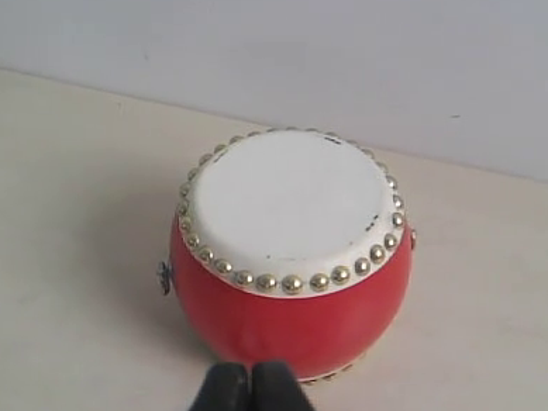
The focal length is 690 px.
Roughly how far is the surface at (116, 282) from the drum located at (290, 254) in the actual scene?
16.4 centimeters
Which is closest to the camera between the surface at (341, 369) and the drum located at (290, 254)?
the drum located at (290, 254)
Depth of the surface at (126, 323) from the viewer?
43.5 centimeters
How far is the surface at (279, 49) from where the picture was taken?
51.0 centimeters
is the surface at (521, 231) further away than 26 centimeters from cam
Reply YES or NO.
YES
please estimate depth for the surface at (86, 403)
39.8 centimeters
